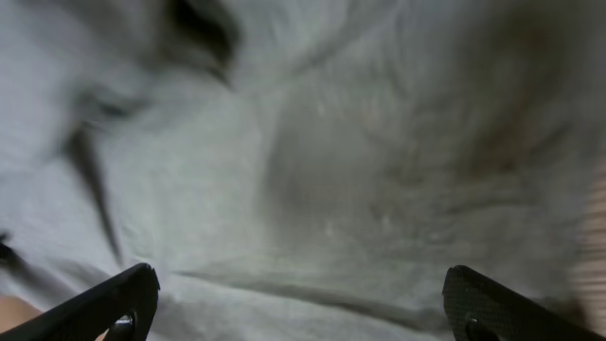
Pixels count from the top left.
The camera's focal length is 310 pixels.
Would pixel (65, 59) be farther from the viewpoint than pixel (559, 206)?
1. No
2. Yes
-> 2
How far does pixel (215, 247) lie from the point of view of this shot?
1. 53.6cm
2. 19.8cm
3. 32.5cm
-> 2
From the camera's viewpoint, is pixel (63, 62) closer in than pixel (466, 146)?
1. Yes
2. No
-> 2
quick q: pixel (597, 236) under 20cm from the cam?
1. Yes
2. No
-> 1
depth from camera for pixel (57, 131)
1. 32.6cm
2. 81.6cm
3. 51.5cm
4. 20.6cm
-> 4
